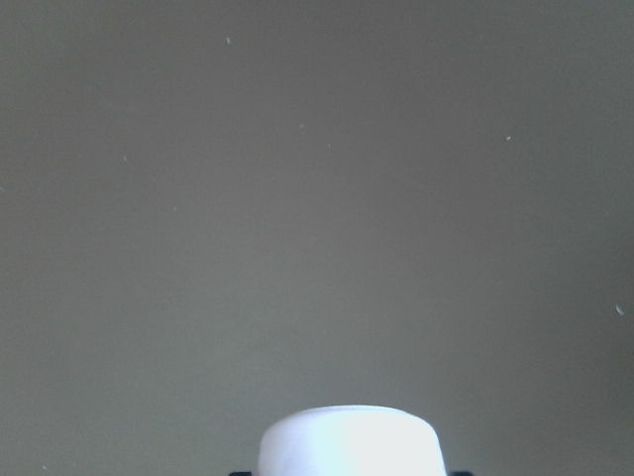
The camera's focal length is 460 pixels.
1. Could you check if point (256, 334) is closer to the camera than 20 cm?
no
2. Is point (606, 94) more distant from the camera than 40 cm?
no
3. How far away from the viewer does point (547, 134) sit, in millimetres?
264 mm
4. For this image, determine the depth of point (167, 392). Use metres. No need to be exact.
0.42 m
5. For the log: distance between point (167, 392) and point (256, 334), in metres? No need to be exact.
0.12 m
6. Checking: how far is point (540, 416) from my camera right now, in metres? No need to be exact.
0.40 m
